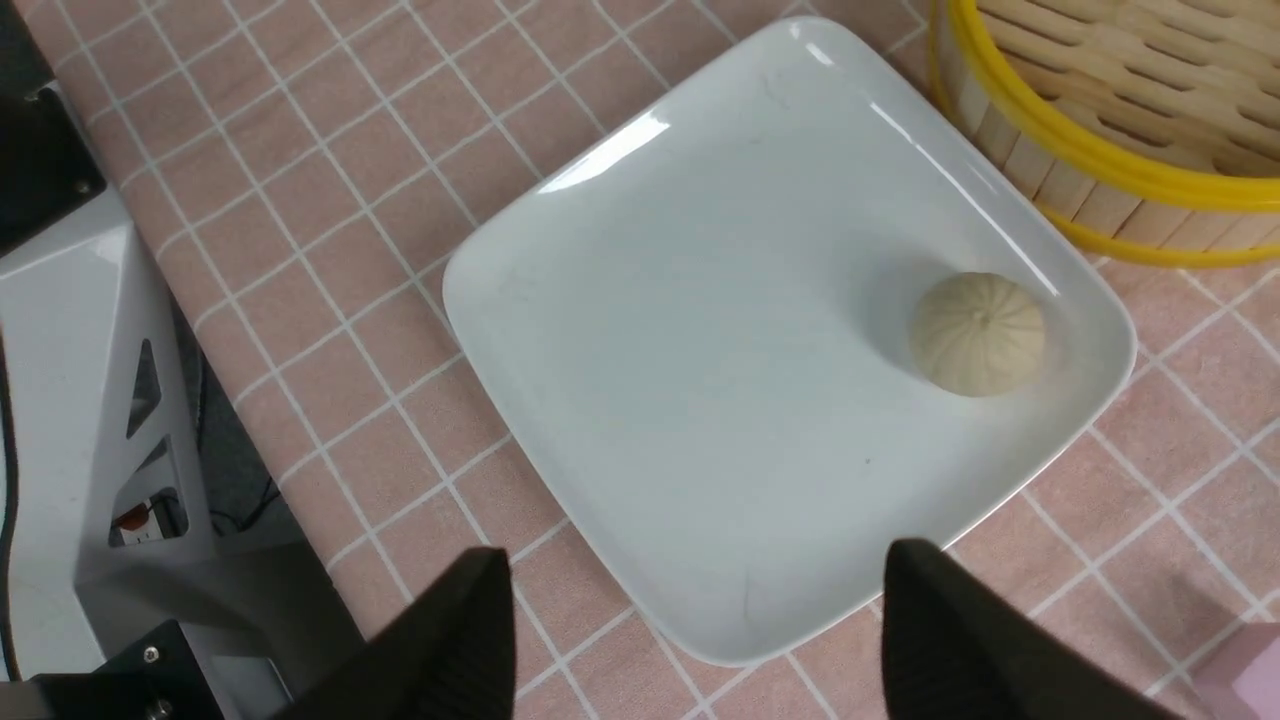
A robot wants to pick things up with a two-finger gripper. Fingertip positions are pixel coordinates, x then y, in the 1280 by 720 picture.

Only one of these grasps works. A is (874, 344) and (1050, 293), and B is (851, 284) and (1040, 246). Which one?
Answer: A

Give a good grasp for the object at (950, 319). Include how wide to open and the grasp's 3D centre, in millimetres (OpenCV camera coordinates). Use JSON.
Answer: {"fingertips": [[890, 305], [1058, 385]], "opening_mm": 76, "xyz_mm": [134, -14, 389]}

